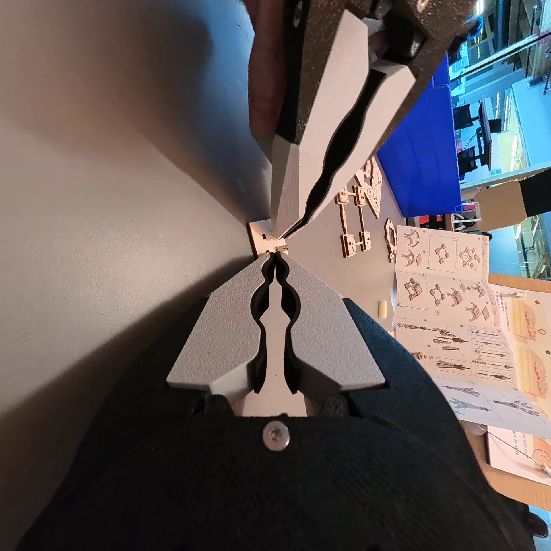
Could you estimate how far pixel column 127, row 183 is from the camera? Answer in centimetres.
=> 9.4
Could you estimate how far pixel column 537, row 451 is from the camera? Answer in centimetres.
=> 31.3
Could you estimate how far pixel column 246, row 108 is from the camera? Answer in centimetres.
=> 15.2
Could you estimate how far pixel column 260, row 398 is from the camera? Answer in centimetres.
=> 14.3
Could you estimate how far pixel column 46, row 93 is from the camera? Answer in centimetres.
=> 7.8
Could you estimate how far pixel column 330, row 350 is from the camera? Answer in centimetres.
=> 7.3
